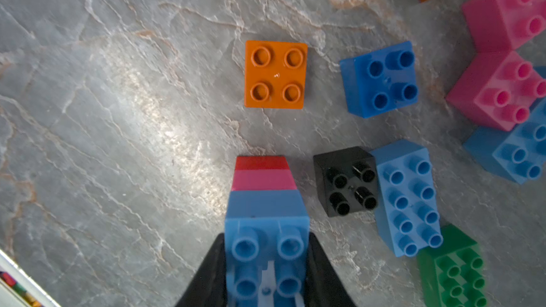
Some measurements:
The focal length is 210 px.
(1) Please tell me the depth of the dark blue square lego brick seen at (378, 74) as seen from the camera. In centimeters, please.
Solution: Approx. 11 cm.
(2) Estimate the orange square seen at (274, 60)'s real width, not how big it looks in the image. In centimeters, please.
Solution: Approx. 3 cm.
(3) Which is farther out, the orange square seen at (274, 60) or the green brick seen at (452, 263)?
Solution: The green brick.
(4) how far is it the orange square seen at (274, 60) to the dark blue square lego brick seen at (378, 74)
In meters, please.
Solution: Approx. 0.05 m.
